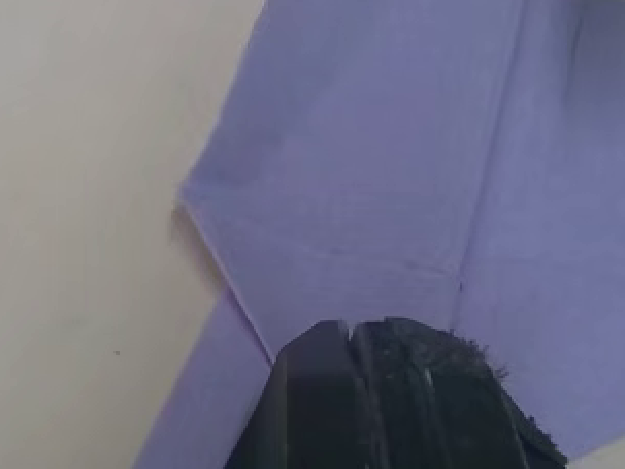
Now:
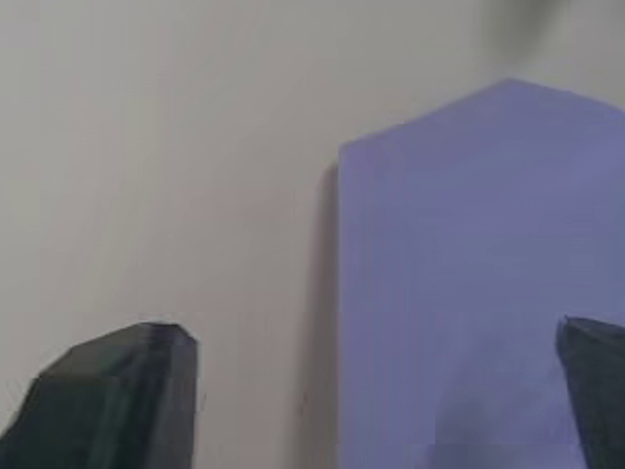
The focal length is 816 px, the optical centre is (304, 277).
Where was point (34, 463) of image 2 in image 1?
on the gripper
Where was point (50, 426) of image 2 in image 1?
on the gripper
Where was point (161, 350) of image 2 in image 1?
on the gripper
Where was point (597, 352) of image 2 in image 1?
on the gripper
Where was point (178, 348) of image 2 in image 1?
on the gripper
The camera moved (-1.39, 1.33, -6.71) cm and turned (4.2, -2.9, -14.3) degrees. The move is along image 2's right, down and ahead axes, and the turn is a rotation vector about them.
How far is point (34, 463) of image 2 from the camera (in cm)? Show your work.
In image 1: it moves with the camera, so can't triangulate
Depth by eye: about 6.4 cm
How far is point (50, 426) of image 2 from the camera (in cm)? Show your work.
In image 1: it moves with the camera, so can't triangulate
Depth by eye: about 6.7 cm
